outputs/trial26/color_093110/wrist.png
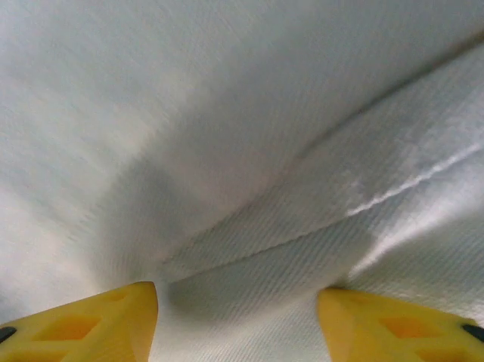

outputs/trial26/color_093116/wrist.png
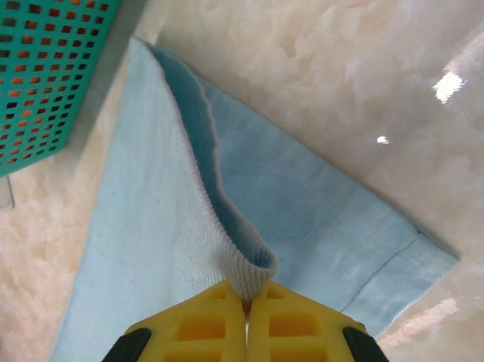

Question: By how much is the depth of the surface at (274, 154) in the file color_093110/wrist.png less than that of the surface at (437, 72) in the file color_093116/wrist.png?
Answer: 8.3 cm

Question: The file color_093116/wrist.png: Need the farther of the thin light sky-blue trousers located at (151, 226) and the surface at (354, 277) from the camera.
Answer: the thin light sky-blue trousers located at (151, 226)

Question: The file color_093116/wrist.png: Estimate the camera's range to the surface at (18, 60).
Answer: 19.5 cm

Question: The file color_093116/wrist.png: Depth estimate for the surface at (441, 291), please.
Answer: 17.5 cm

